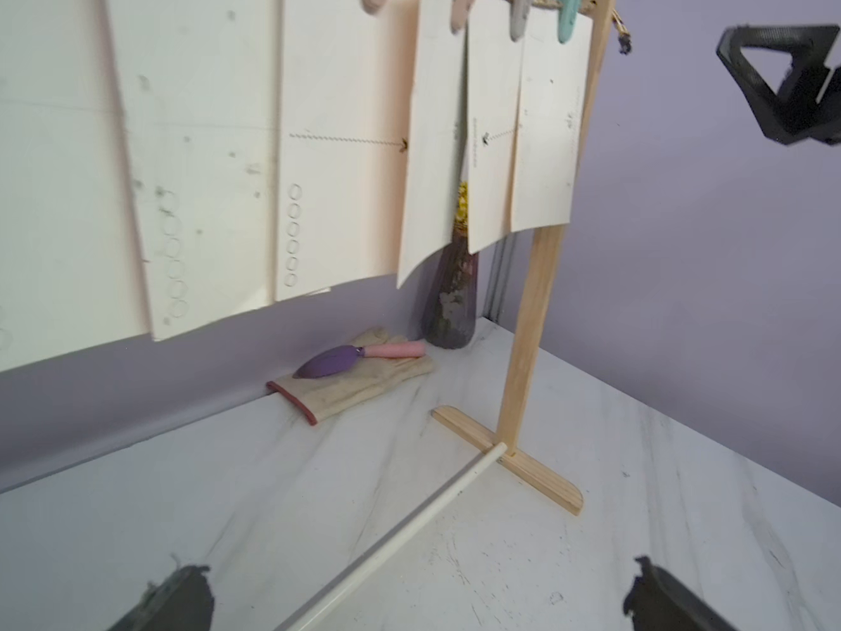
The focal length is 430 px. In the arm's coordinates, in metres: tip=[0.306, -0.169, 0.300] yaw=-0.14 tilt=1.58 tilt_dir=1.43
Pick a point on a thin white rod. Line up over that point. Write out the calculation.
Thin white rod: pixel (389, 546)
Spot straight below the gripper: below the picture
Gap right in the picture ≈ -0.007 m
Gap up in the picture ≈ 0.228 m
Picture right, in the arm's axes = (cos(yaw), sin(yaw)) = (cos(-0.14), sin(-0.14)) = (0.990, -0.140)
Picture up, in the arm's axes = (-sin(yaw), cos(yaw)) = (0.140, 0.990)
Move = gap right × picture right + gap up × picture up = -0.007 × (0.990, -0.140) + 0.228 × (0.140, 0.990) = (0.025, 0.227) m
Goal = tip + move = (0.306, -0.169) + (0.025, 0.227) = (0.331, 0.058) m
Length of the move = √(0.025² + 0.227²) = 0.228 m
Lined up to begin with (within 0.02 m)? 0.228 ≥ 0.02, so no
